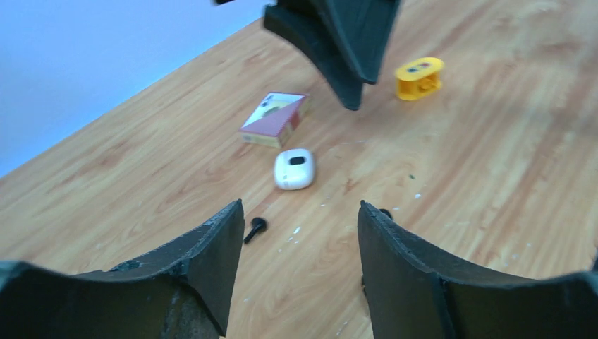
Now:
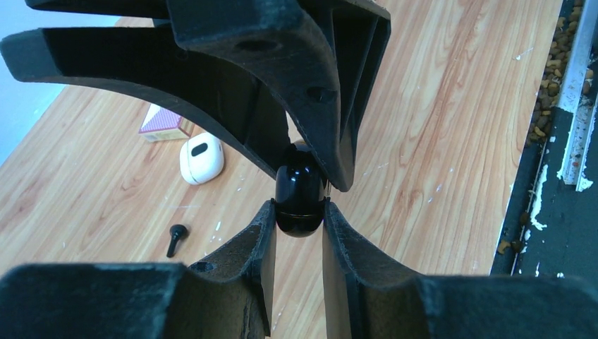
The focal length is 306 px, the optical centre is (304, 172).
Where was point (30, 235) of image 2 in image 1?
[109, 186]
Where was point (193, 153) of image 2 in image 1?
[291, 162]
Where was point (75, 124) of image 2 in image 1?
[172, 107]
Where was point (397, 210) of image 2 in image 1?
hidden
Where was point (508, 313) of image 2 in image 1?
on the gripper
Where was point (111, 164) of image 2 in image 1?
[201, 149]
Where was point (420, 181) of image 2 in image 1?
[498, 246]
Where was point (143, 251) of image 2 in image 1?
hidden
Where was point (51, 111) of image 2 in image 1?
[151, 90]
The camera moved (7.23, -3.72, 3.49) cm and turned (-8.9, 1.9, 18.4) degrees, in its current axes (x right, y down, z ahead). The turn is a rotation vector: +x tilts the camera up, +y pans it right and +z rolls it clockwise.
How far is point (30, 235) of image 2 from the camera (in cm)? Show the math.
In image 1: (109, 186)
Lens distortion: small
Corrected for the turn = (109, 186) rotated by (8.9, -1.9, -18.4) degrees = (104, 202)
Parallax in x = 104 - 30 = 74 px
Pixels from centre = 104 - 304 = -200 px
Depth = (focal length × move right - pixels from centre × move ahead) / parallax = (306 × 7.23 - (-200) × 3.49) / 74 = (2212.38 - (-698)) / 74 = 2910.38 / 74 = 39.3 cm
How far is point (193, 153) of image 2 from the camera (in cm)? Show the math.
In image 1: (291, 162)
Lens distortion: small
Corrected for the turn = (291, 162) rotated by (8.9, -1.9, -18.4) degrees = (270, 121)
Parallax in x = 270 - 193 = 77 px
Pixels from centre = 270 - 304 = -34 px
Depth = (focal length × move right - pixels from centre × move ahead) / parallax = (306 × 7.23 - (-34) × 3.49) / 77 = (2212.38 - (-118.66)) / 77 = 2331.04 / 77 = 30.3 cm
